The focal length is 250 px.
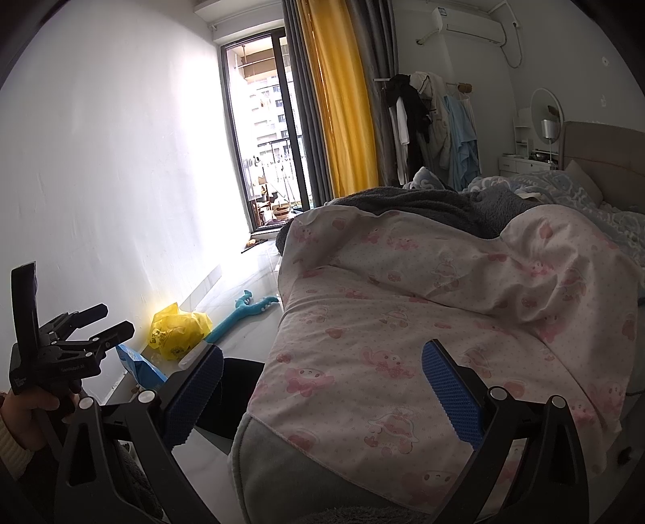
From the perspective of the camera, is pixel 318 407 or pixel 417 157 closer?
pixel 318 407

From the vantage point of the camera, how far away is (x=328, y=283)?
0.54 metres

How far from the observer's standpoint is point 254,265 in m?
1.93

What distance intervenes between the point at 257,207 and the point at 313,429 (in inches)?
108.41

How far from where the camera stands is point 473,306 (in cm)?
36.0

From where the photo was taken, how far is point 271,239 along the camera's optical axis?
2489 millimetres

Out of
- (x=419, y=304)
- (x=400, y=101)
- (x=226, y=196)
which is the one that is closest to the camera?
(x=419, y=304)

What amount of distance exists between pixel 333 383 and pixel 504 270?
0.32 metres

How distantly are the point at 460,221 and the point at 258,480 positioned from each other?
22.73 inches

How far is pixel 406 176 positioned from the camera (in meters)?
1.81

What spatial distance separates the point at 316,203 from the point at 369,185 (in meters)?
0.49

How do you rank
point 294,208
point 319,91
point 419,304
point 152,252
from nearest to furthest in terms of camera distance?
point 419,304
point 152,252
point 319,91
point 294,208

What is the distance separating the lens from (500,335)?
0.29 metres

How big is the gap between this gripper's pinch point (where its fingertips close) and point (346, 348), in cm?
22.4

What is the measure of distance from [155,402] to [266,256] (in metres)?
2.04

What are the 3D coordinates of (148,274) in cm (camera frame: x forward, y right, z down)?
(106.1, -90.2, 1.3)

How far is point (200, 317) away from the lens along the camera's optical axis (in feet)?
3.66

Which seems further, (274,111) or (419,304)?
(274,111)

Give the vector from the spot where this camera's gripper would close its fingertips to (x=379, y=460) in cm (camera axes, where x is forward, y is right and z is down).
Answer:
(5.2, 5.5, 14.4)

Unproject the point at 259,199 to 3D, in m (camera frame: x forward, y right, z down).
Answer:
(2.794, -0.743, -0.856)

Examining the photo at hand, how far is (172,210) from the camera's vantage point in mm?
1296

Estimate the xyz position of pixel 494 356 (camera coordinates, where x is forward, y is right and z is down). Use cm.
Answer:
(26.2, 23.4, 11.5)

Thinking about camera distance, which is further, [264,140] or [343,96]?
[264,140]

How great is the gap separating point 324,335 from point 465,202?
0.46 metres

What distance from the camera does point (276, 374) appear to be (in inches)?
12.53

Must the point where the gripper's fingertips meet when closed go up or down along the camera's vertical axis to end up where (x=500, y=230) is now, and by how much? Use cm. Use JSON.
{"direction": "up", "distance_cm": 11.5}

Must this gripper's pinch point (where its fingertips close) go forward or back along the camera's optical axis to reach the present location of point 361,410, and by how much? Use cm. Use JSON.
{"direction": "forward", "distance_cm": 11.0}
